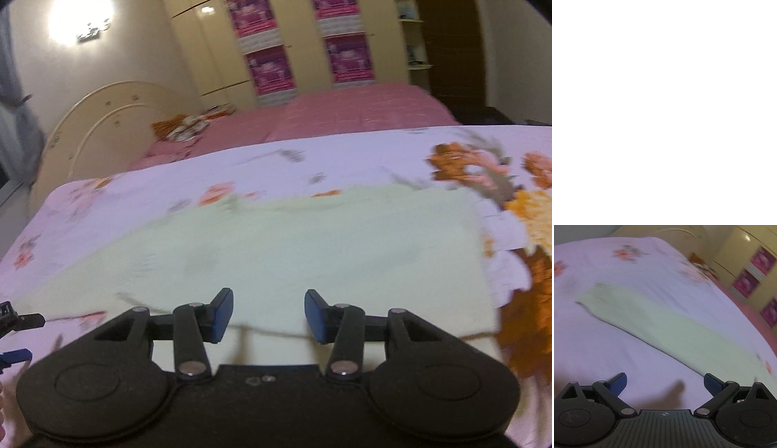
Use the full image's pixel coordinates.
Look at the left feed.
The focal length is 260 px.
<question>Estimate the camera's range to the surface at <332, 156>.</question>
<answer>About 36.1cm.</answer>
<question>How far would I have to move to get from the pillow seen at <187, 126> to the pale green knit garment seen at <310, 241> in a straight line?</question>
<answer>About 189.3cm.</answer>
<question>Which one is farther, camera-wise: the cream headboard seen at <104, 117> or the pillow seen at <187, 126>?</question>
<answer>The pillow.</answer>
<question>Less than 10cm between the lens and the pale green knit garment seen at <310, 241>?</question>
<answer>No</answer>
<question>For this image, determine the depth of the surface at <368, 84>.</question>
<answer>The camera is 197.3cm from the surface at <368, 84>.</answer>
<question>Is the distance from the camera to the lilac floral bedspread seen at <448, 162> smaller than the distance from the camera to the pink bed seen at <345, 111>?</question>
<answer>Yes</answer>
